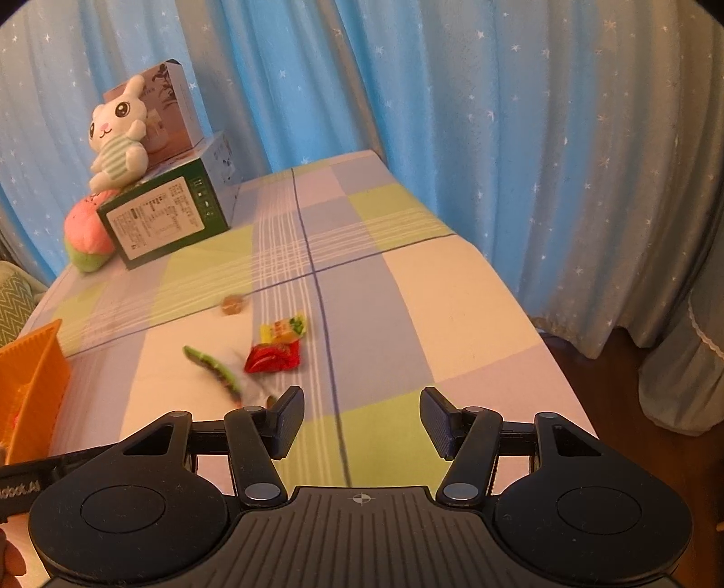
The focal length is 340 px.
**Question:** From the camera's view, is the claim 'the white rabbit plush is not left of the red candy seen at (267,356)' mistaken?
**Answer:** Yes

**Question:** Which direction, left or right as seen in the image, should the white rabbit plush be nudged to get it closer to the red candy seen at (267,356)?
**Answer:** Right

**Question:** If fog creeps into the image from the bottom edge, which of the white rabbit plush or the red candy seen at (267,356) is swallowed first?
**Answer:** The red candy

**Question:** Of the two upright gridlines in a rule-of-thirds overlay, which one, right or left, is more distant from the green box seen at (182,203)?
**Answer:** Right

